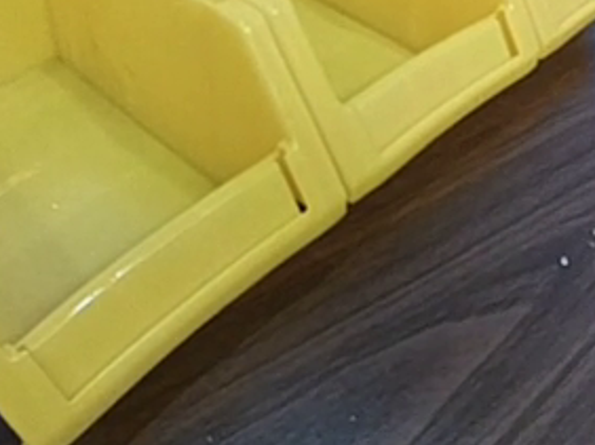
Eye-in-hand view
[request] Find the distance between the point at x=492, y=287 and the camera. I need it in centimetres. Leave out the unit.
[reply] 23.6
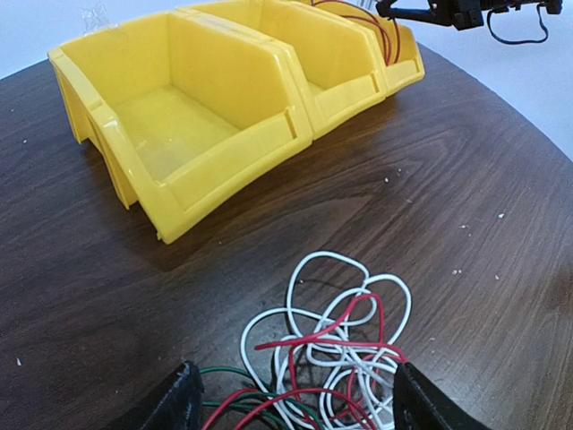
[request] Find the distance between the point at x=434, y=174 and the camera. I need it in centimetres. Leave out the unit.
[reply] 25.3
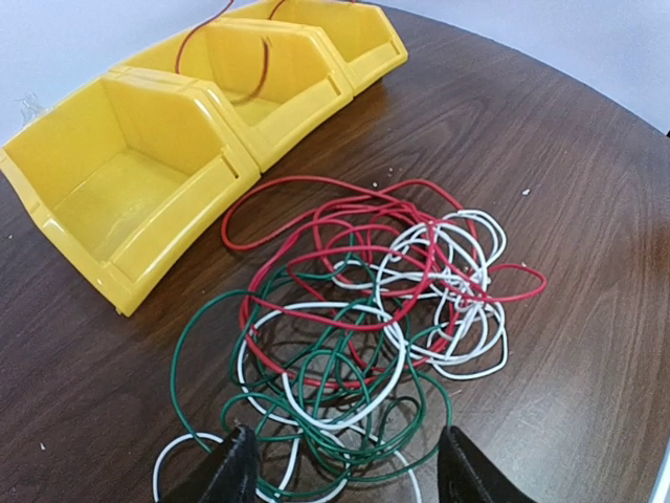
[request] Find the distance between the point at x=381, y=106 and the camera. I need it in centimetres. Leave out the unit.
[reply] 31.9
